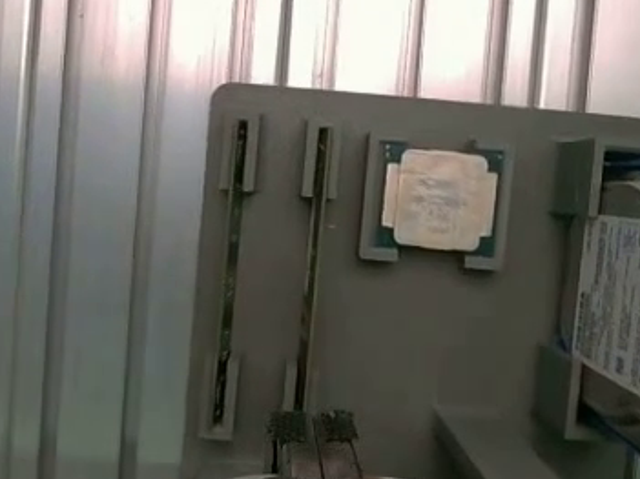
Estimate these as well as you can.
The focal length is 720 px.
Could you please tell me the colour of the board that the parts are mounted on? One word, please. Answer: Grey
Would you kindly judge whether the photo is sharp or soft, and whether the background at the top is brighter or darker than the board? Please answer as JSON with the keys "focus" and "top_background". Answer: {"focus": "soft", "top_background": "brighter"}
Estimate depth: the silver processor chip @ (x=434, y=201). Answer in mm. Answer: 323
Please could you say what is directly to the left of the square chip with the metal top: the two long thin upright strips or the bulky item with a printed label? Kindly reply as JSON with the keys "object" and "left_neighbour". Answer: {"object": "square chip with the metal top", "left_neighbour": "two long thin upright strips"}
